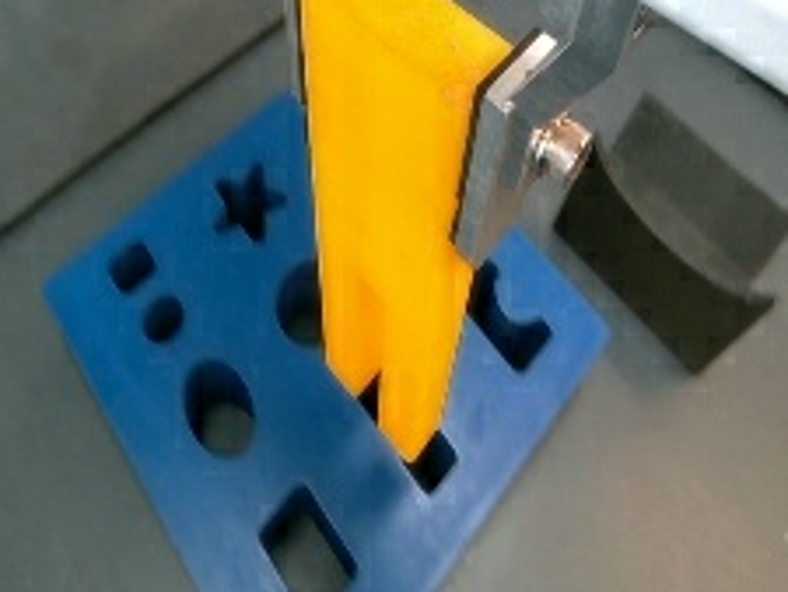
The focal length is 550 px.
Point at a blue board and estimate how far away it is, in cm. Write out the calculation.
Position in the image: (183, 324)
Opposite edges: (89, 252), (478, 528)
Size in the image = sqrt((478 - 89)^2 + (528 - 252)^2) = 477 px
Actual size: about 23.7 cm
Depth = focal length * actual size / size in the image = 550 * 23.7 / 477 = 27.3 cm
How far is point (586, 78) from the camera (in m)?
0.103
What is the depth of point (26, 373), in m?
0.332
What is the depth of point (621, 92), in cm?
45.3
